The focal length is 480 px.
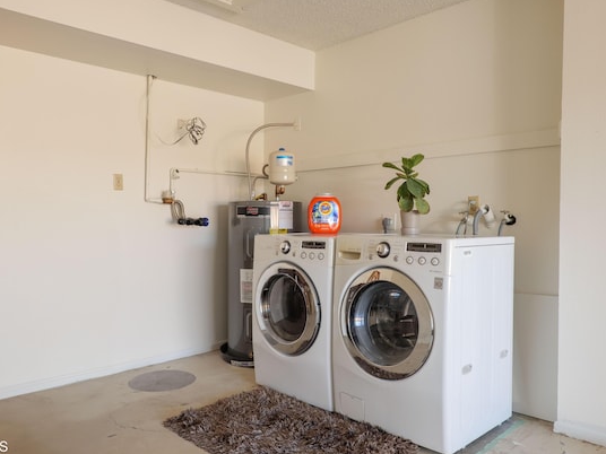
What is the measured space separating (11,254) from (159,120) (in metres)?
1.29

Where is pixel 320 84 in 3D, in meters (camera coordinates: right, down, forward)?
(0.13, -1.07, 3.59)

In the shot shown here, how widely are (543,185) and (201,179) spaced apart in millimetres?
2275

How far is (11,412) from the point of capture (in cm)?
243

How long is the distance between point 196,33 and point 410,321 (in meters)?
2.10

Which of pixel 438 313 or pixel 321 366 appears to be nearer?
pixel 438 313

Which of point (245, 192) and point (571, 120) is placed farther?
point (245, 192)

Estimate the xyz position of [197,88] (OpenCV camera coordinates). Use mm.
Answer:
(-788, -1031, 3527)

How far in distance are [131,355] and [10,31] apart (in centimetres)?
207

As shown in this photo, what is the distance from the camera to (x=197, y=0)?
276cm

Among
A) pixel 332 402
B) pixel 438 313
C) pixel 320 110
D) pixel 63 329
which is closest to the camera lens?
pixel 438 313

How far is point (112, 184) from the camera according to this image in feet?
10.1

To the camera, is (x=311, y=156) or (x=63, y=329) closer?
(x=63, y=329)

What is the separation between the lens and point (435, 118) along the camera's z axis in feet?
9.56

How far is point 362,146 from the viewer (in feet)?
10.8

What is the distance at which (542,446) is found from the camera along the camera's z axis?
7.07 feet

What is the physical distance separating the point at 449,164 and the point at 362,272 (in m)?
0.99

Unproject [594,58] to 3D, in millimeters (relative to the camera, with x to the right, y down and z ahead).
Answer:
(1291, -750, 2160)

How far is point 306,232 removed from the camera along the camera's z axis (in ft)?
11.9

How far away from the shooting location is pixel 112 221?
307 cm

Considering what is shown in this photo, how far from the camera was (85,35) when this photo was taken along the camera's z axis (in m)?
2.51

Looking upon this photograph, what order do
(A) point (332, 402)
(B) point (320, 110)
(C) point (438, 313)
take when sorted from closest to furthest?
(C) point (438, 313)
(A) point (332, 402)
(B) point (320, 110)

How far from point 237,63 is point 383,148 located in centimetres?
111
